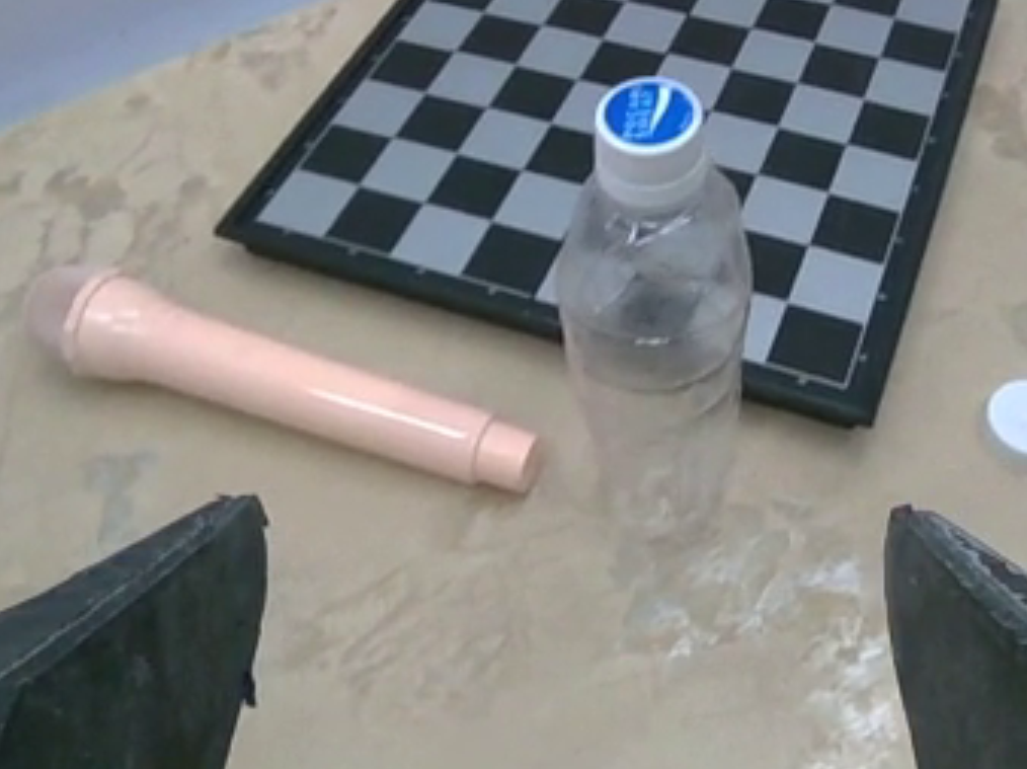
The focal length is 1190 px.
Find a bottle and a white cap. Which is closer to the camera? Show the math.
Bottle: at (657, 275), depth ≈ 34.9 cm
White cap: at (651, 153), depth ≈ 31.6 cm
Comparison: 31.6 < 34.9
Answer: white cap
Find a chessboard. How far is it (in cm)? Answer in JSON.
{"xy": [426, 180], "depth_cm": 57.4}
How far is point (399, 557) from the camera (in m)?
0.472
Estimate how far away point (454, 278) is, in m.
0.535
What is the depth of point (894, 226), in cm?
55.2
